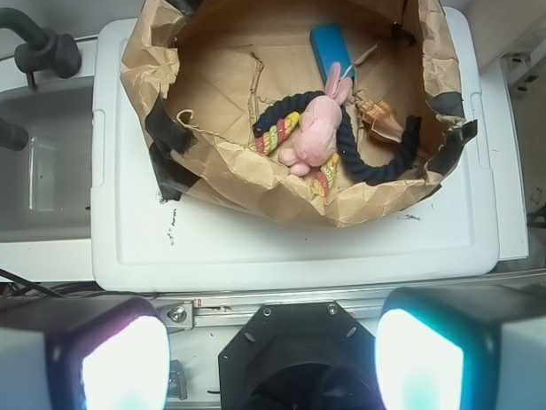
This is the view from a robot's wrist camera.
Operator: Is point (44,250) out past 20 inches from the camera?
Robot: no
Operator: How far does the camera sit from point (507,122)? (Unit: inches)
Robot: 11.9
Operator: How far does point (363,235) lie from the point of view of this shot? (Unit: inches)
Robot: 11.4
Operator: Roughly how far is point (44,250) from point (72,8) in the actual scene? (Unit: inches)
Robot: 10.6
